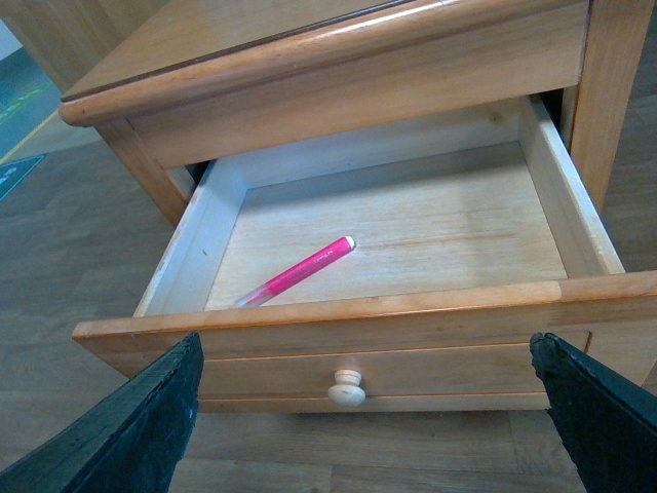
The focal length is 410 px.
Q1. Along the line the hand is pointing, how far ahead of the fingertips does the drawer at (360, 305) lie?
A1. The forward offset of the drawer at (360, 305) from the gripper's fingertips along the gripper's pointing direction is 11.2 centimetres.

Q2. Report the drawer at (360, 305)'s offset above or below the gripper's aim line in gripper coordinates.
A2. The gripper's vertical error to the drawer at (360, 305), expressed in its own frame, is 7.4 centimetres down.

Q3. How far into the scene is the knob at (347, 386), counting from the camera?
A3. The z-distance from the camera to the knob at (347, 386) is 26.7 centimetres.

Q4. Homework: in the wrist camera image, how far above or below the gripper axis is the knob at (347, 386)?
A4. Seen from the wrist camera, the knob at (347, 386) sits off the gripper axis vertically, at 14.1 centimetres down.

